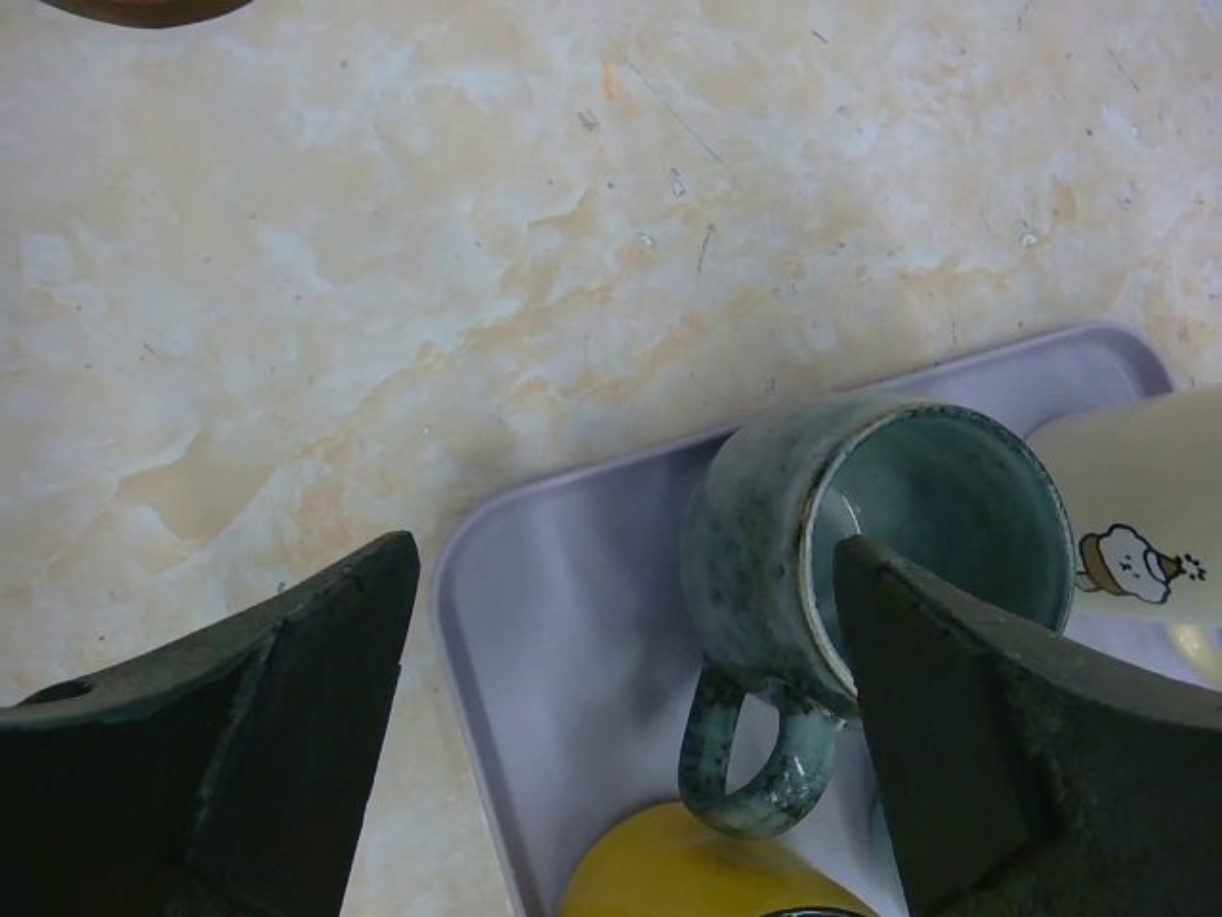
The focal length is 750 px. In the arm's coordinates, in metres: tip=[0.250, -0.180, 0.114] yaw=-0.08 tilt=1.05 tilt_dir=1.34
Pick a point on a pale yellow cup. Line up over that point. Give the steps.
Pale yellow cup: at (659, 864)
Spot straight below the gripper: (554, 565)
Offset right in the image ≈ 0.024 m
Offset up in the image ≈ -0.081 m
Image right, in the arm's axes = (cos(yaw), sin(yaw)) = (cos(-0.08), sin(-0.08)) = (0.997, -0.080)
Image up, in the arm's axes = (-sin(yaw), cos(yaw)) = (0.080, 0.997)
Move = offset right × image right + offset up × image up = 0.024 × (0.997, -0.080) + (-0.081) × (0.080, 0.997) = (0.017, -0.083) m
Goal = tip + move = (0.250, -0.180) + (0.017, -0.083) = (0.267, -0.263) m
Distance to move = √(0.017² + (-0.083)²) = 0.085 m
Already lined up (within 0.02 m)? 0.085 ≥ 0.02, so no
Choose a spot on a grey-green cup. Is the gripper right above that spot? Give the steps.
Grey-green cup: at (923, 476)
Spot straight below the gripper: (554, 565)
Offset right in the image ≈ 0.106 m
Offset up in the image ≈ 0.026 m
Image right, in the arm's axes = (cos(yaw), sin(yaw)) = (cos(-0.08), sin(-0.08)) = (0.997, -0.080)
Image up, in the arm's axes = (-sin(yaw), cos(yaw)) = (0.080, 0.997)
Move = offset right × image right + offset up × image up = 0.106 × (0.997, -0.080) + 0.026 × (0.080, 0.997) = (0.108, 0.017) m
Goal = tip + move = (0.250, -0.180) + (0.108, 0.017) = (0.358, -0.163) m
Distance to move = √(0.108² + 0.017²) = 0.109 m
Lined up (within 0.02 m)? 0.109 ≥ 0.02, so no
